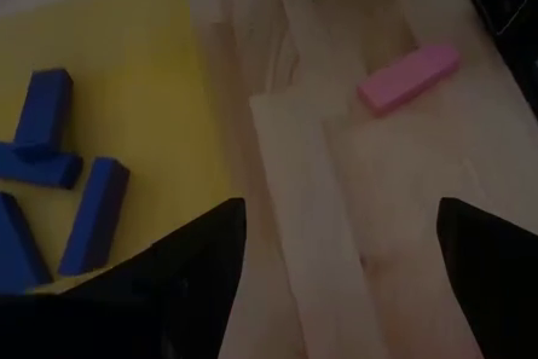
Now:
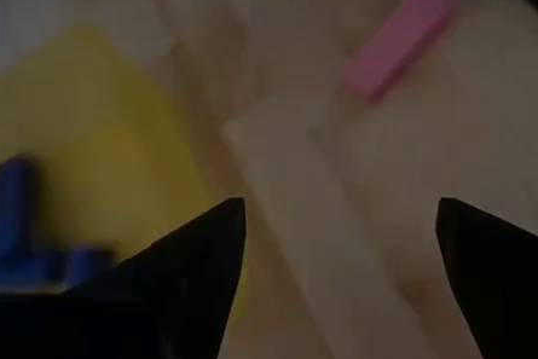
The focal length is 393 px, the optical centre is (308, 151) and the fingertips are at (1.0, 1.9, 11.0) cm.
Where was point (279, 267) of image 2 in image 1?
[271, 227]
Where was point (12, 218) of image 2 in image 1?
[46, 119]
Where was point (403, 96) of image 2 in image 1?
[402, 119]
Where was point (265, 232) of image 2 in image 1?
[265, 195]
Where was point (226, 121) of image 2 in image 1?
[254, 95]
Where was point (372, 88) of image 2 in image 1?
[381, 105]
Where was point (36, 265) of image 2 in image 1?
[56, 166]
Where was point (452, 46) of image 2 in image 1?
[449, 93]
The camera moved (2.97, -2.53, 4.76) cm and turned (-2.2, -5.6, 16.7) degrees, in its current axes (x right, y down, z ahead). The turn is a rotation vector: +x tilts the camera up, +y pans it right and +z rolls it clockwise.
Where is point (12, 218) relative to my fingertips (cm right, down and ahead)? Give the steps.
In image 1: (46, 119)
Lens distortion: small
With the camera's turn undone = (46, 119) rotated by (2.2, 5.6, -16.7) degrees = (97, 173)
Disparity in x = 97 - 12 = 85 px
Pixels from centre = 97 - 308 = -211 px
Depth = (focal length * move right - pixels from centre * move ahead) / disparity = (393 * 2.97 - (-211) * 4.76) / 85 = (1167.21 - (-1004.36)) / 85 = 2171.57 / 85 = 25.5 cm
Right of the camera ≈ -19.5 cm
Down from the camera ≈ 4.4 cm
Offset = (right, down, depth) - fingertips = (-19.5, 4.4, 25.5) - (1.0, 1.9, 11.0) = (-20.5, 2.5, 14.5) cm
Between the fingers? no
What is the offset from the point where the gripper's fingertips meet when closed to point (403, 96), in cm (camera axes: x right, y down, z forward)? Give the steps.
In image 1: (402, 119)
Lens distortion: small
With the camera's turn undone = (402, 119) rotated by (2.2, 5.6, -16.7) degrees = (428, 71)
Disparity in x = 428 - 403 = 25 px
Pixels from centre = 428 - 308 = 120 px
Depth = (focal length * move right - pixels from centre * move ahead) / disparity = (393 * 2.97 - 120 * 4.76) / 25 = (1167.21 - 571.2) / 25 = 596.01 / 25 = 23.8 cm
Right of the camera = (x - centre x) * depth / focal length = (403 - 308) * 23.8 / 393 = 5.8 cm
Down from the camera = (y - centre y) * depth / focal length = (96 - 151) * 23.8 / 393 = -3.3 cm
Offset = (right, down, depth) - fingertips = (5.8, -3.3, 23.8) - (1.0, 1.9, 11.0) = (4.8, -5.2, 12.8) cm
Between the fingers? no
